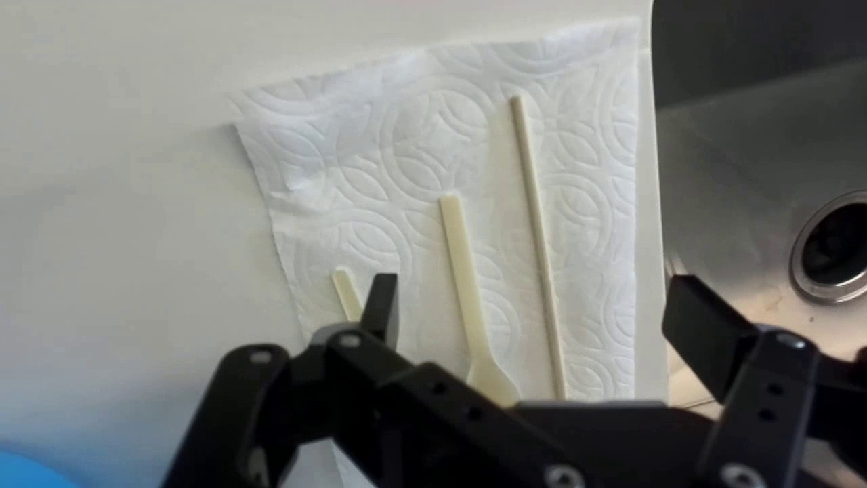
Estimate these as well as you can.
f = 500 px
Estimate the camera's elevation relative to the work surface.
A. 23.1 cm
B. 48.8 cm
A
